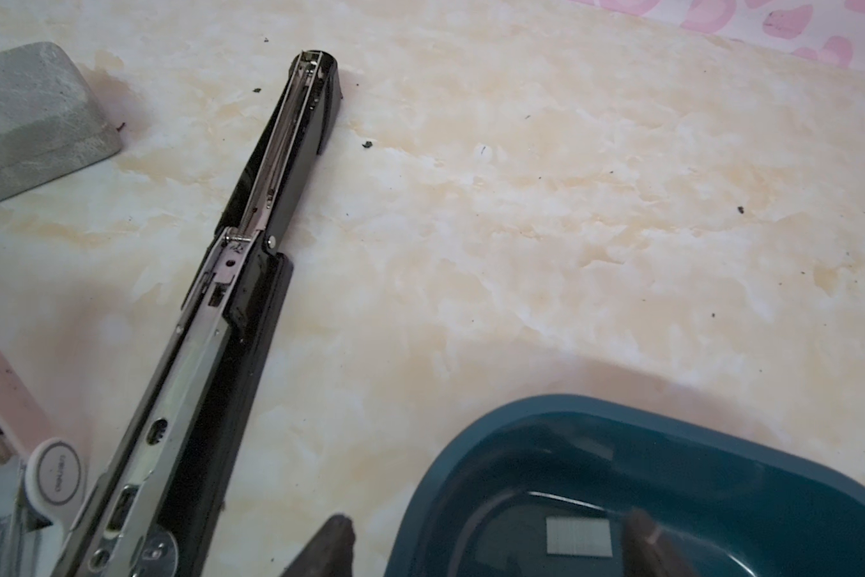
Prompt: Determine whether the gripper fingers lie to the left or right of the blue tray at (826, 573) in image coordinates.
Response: left

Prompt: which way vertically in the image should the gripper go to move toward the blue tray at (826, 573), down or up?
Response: down

